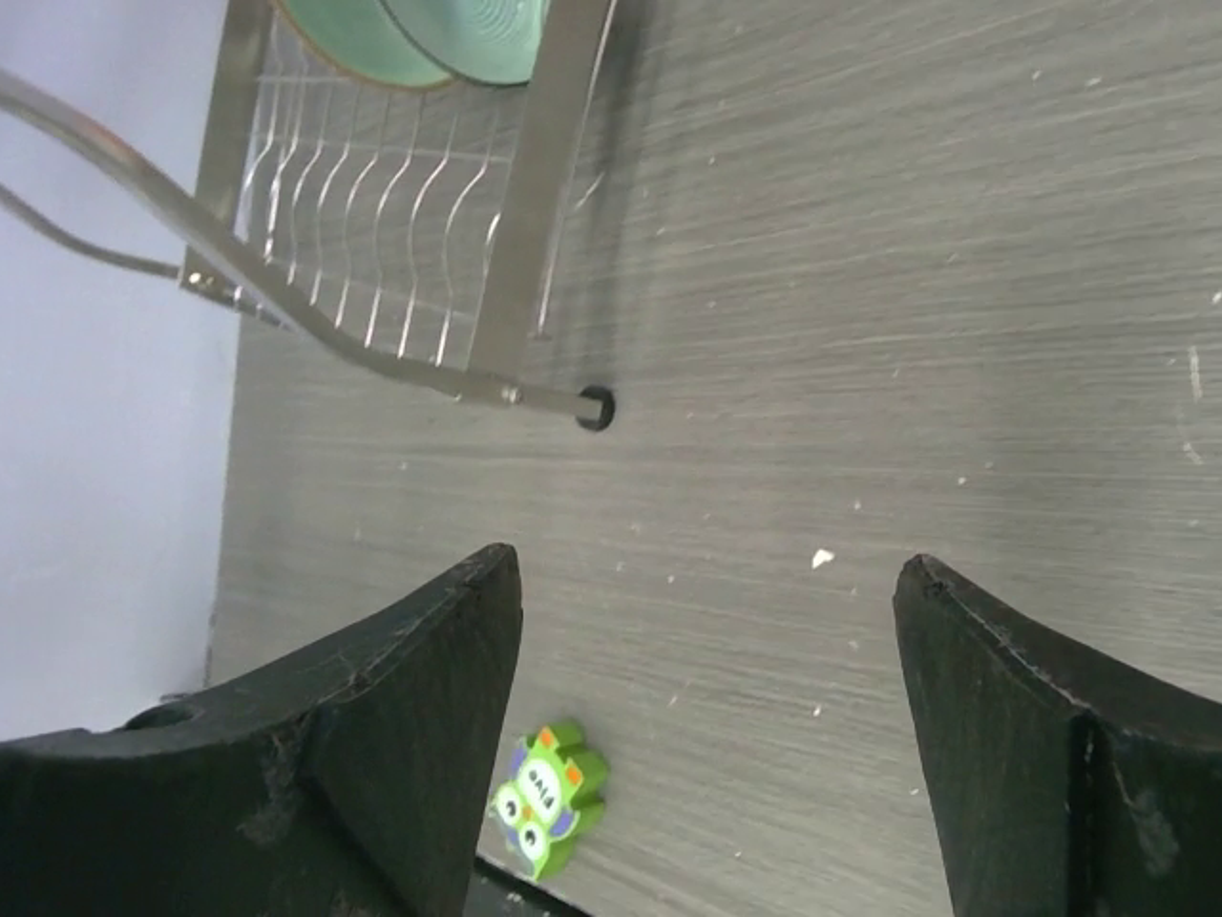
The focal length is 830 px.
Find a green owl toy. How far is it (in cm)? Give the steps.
Location: (545, 801)
Opposite edges: (516, 744), (577, 836)
Size in the image = √((577 - 516)² + (836 - 744)²) = 110 px
Actual size ≈ 5.6 cm
Distance from the camera = focal length · actual size / size in the image = 830 · 5.6 / 110 = 42.3 cm
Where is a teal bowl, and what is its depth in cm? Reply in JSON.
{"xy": [359, 52], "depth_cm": 40.6}
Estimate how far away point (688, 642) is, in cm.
38.3
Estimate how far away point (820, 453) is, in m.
0.348
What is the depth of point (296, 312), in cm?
29.7
